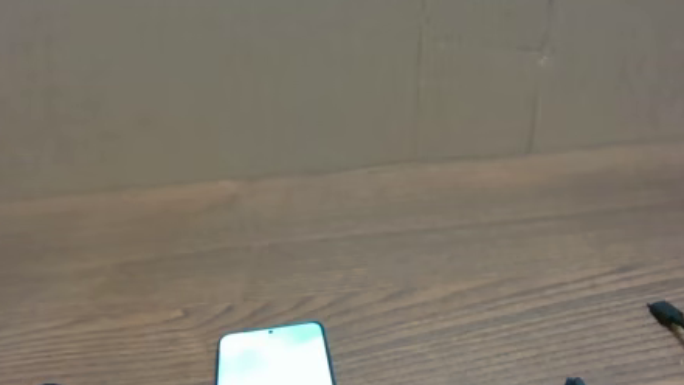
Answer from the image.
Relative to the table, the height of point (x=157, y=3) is 20 centimeters.
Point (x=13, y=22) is 20 centimeters above the table.
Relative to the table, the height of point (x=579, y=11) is 16 centimeters.
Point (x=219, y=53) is 15 centimeters above the table.
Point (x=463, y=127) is 4 centimeters above the table.
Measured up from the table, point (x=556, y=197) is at 0 centimeters.
